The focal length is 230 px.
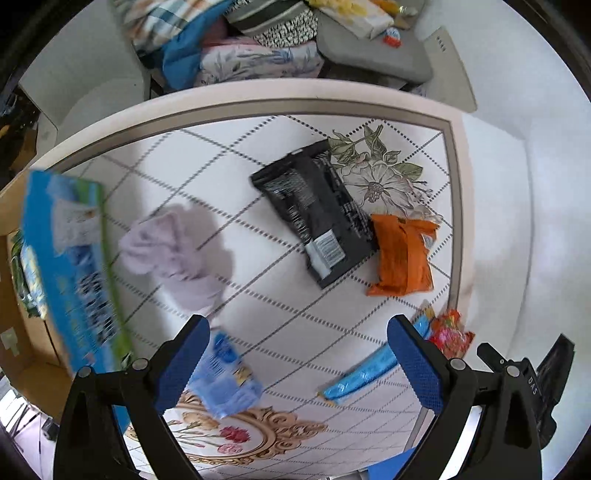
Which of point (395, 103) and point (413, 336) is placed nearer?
point (413, 336)

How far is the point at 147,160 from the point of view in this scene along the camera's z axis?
176 millimetres

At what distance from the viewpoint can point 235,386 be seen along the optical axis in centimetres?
19.7

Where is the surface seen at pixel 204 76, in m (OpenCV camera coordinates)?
(-0.306, -0.576, 0.536)

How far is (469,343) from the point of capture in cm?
25.8

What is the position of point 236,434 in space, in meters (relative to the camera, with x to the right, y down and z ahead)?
(-0.090, 0.272, 0.245)

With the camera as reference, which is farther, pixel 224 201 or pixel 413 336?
pixel 224 201

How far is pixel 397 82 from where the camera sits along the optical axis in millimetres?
630

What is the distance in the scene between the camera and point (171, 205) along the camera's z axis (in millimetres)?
189

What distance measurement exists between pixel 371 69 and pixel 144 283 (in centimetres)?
76.4

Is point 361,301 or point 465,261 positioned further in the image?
point 465,261

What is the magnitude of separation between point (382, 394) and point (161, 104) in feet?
1.522

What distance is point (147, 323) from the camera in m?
0.201

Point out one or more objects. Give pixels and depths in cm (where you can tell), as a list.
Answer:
- white wall [517, 207]
- grey chair [373, 55]
- lilac cloth [174, 251]: 15.6 cm
- tabletop [259, 207]: 20.4 cm

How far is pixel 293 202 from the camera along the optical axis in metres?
0.190

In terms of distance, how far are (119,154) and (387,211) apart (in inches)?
11.60

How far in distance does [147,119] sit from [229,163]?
11.0 centimetres

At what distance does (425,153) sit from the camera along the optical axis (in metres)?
0.223
